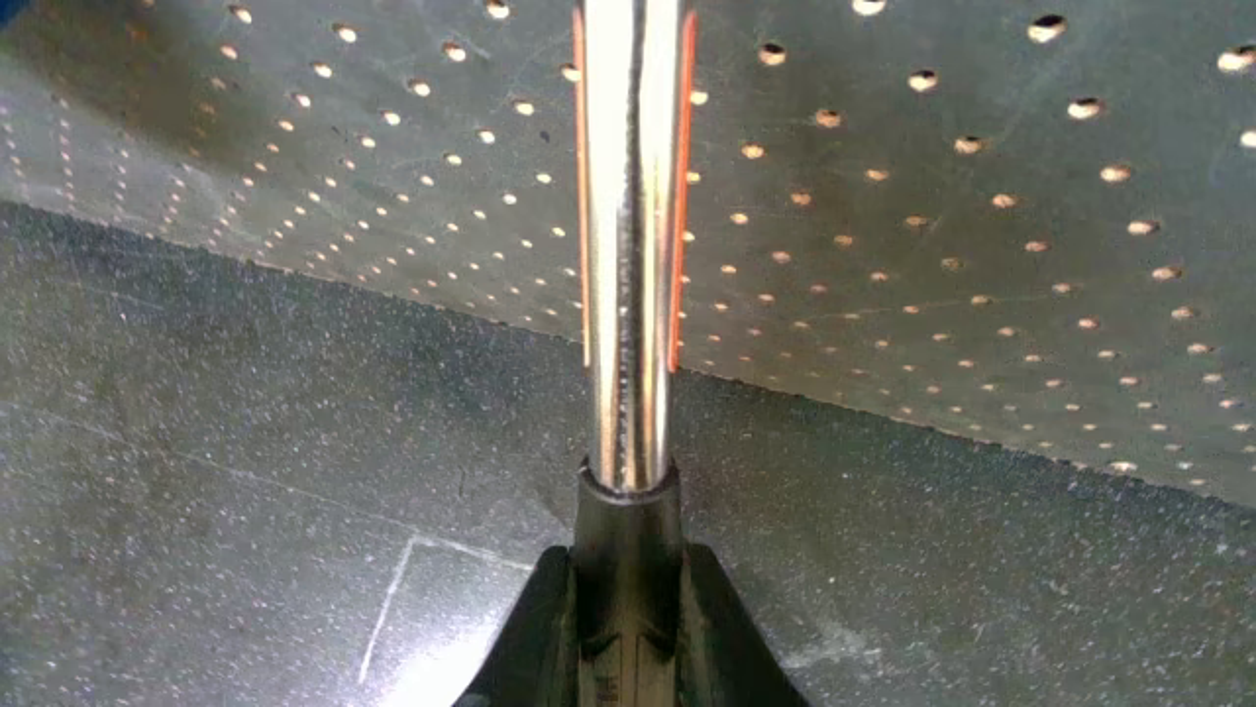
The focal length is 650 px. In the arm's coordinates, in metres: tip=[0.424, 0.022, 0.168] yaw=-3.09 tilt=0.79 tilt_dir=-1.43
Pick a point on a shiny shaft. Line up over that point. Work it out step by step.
Shiny shaft: at (628, 256)
Where the gripper would land: (626, 557)
Offset right in the image ≈ 0.004 m
Offset up in the image ≈ 0.030 m
Image right, in the arm's axes = (cos(yaw), sin(yaw)) = (cos(-3.09), sin(-3.09)) = (-0.999, -0.052)
Image up, in the arm's axes = (-sin(yaw), cos(yaw)) = (0.052, -0.999)
Move = offset right × image right + offset up × image up = 0.004 × (-0.999, -0.052) + 0.030 × (0.052, -0.999) = (-0.002, -0.030) m
Target = tip + move = (0.424, 0.022) + (-0.002, -0.030) = (0.422, -0.008) m
Length of the move = √((-0.002)² + (-0.030)²) = 0.030 m
Lined up before the move (within 0.02 m)? 0.030 ≥ 0.02, so no
